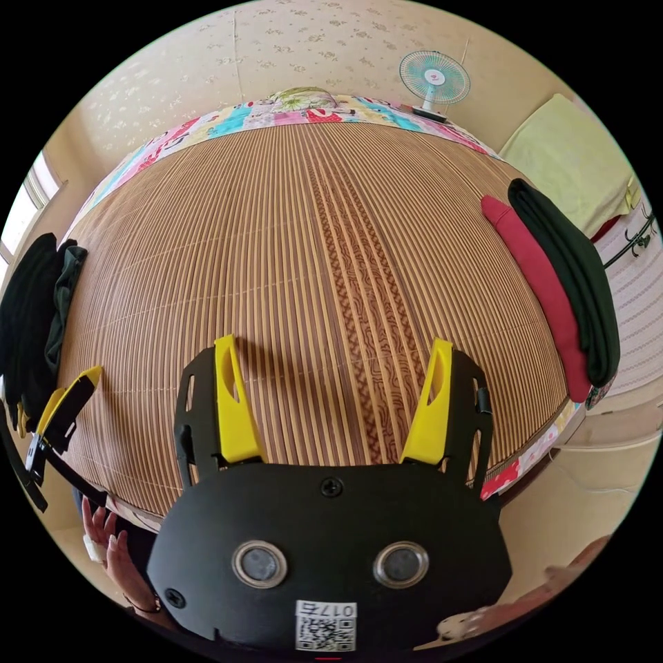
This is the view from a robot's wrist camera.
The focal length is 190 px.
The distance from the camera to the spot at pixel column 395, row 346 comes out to seventeen centimetres.
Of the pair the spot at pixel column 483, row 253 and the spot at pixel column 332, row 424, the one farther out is the spot at pixel column 483, row 253.
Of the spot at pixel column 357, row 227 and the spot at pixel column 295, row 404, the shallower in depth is the spot at pixel column 295, row 404.
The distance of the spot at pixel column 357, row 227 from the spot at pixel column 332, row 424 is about twenty-two centimetres.
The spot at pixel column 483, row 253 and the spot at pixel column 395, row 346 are twenty-one centimetres apart.
